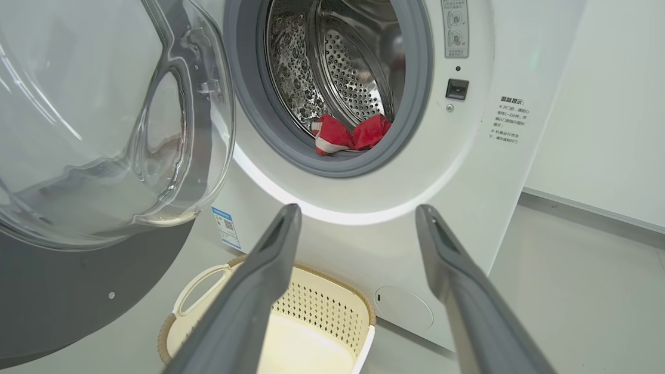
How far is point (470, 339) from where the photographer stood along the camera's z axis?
0.060 meters

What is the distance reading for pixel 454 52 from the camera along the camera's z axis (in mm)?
291

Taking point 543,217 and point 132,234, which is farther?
point 543,217

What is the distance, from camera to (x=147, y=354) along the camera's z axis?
1.683ft

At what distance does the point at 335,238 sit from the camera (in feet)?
1.616

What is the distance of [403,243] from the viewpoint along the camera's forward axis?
0.421 m

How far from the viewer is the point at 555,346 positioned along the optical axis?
50.8 cm

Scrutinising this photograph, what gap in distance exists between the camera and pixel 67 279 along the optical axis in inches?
9.63

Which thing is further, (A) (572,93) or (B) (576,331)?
(A) (572,93)

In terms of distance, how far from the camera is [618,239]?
29.41 inches

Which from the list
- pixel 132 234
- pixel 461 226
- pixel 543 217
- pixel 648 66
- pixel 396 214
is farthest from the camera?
pixel 543 217

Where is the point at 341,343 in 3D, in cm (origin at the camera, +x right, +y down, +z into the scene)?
(1.6, 27.0, 50.0)

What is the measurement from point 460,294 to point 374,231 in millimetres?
374

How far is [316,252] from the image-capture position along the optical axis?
0.538 meters

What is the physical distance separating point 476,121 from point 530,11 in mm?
106

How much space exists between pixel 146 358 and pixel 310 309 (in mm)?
294

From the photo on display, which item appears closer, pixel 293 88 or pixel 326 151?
pixel 326 151

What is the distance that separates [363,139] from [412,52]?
0.593ft

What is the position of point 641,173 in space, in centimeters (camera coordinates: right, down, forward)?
(76.2, -3.4, 65.6)

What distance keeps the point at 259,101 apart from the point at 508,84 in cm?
36.7

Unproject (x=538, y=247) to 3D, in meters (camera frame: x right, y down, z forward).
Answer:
(0.534, 0.157, 0.725)

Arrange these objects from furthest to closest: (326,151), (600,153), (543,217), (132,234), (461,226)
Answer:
(543,217), (600,153), (326,151), (461,226), (132,234)

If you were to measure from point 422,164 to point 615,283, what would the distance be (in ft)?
2.137
